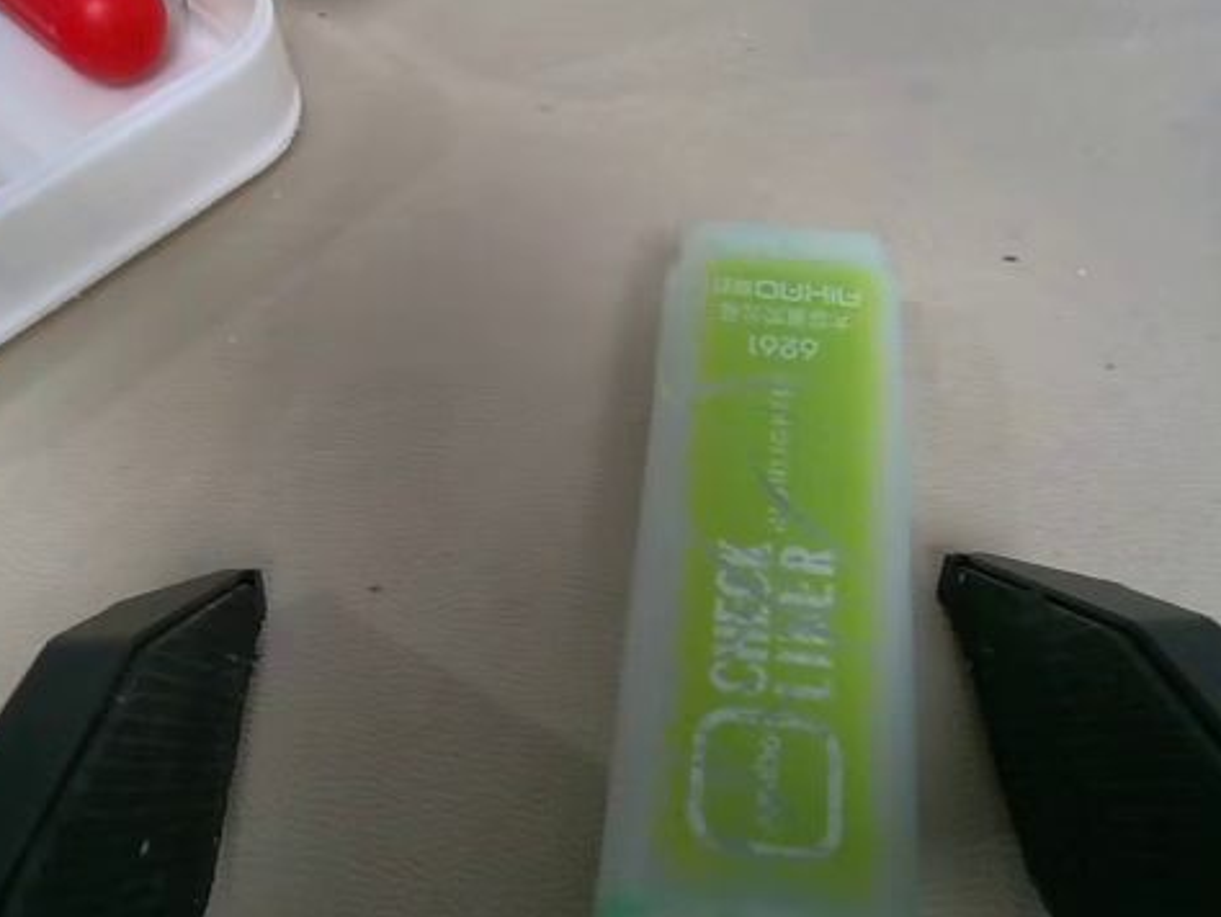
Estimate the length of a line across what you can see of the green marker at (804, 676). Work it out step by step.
Actual size ≈ 2.4 cm
Endpoints: (622, 676), (910, 676)
Apparent size = 910 - 622 = 288 px
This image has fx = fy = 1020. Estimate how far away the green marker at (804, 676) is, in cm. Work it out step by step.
Distance = focal length × actual size / apparent size = 1020 × 2.4 / 288 = 8.5 cm
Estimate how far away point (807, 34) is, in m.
0.145
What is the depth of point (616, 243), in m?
0.126
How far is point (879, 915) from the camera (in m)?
0.074
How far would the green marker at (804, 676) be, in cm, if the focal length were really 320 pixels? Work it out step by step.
Distance = focal length × actual size / apparent size = 320 × 2.4 / 288 = 2.7 cm
